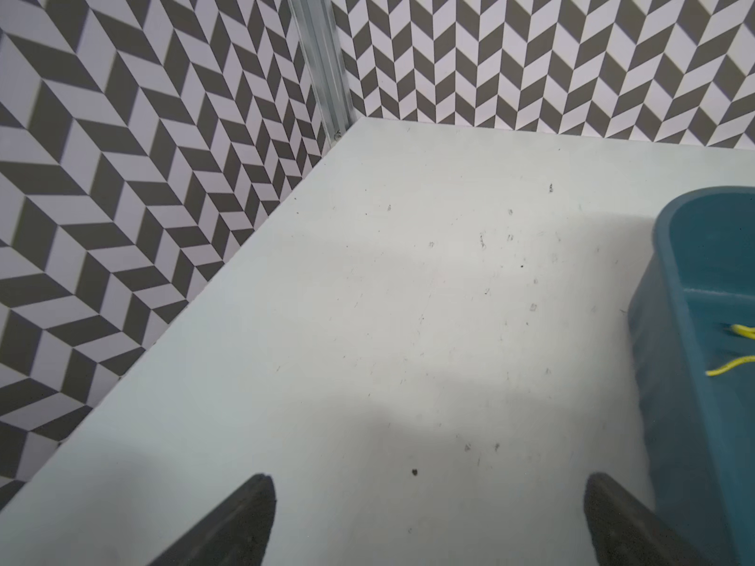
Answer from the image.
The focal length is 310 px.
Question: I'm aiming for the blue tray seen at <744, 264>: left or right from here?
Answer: Going by the photo, right.

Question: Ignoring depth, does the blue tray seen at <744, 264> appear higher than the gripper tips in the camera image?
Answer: Yes.

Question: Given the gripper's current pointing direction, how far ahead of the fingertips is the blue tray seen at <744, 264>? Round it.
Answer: It's 5 in.

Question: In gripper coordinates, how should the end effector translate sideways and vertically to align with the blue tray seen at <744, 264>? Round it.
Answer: Go 8 in to the right and 1 in up.

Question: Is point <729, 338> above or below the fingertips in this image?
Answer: In the image, point <729, 338> is above the fingertips.

